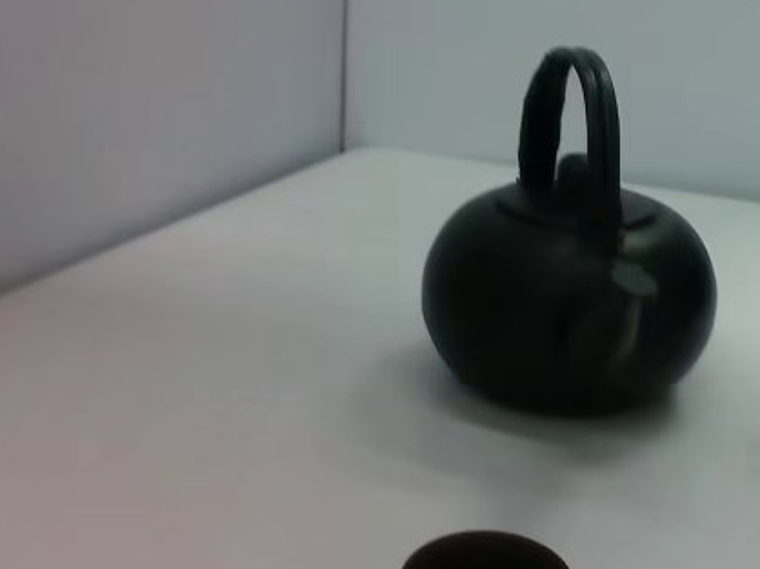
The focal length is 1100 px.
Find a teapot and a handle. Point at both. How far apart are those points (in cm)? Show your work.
Teapot: at (570, 288), depth ≈ 44.3 cm
Handle: at (602, 219), depth ≈ 44.5 cm
Offset in the image plane ≈ 3.1 cm
Depth offset = 44.5 − 44.3 = 0.2 cm
Distance = √(offset in the image plane² + depth offset²) = √(3.1² + 0.2²) = 3.1 cm
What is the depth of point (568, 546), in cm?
39.6
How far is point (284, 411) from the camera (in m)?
0.479
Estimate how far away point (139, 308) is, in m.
0.577
